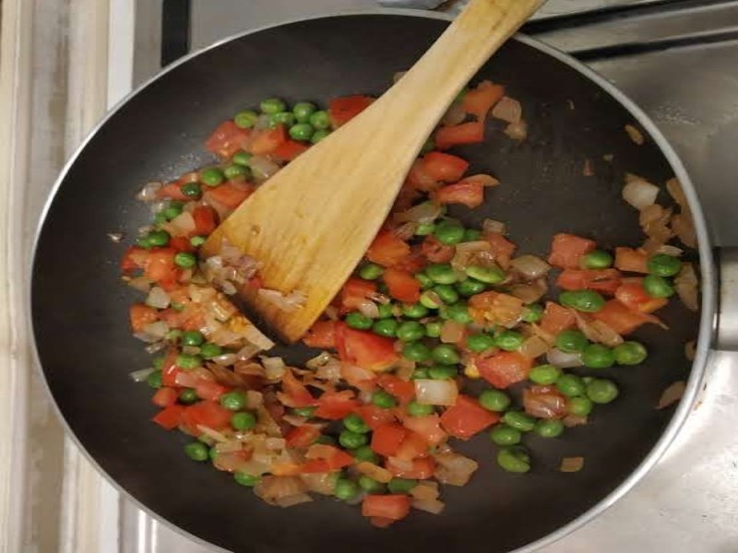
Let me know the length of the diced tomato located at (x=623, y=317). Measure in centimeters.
2 centimeters end to end.
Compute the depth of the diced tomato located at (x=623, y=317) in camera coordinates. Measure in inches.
I'd say 16 inches.
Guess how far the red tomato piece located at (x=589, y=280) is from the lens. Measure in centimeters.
Looks like 42 centimeters.
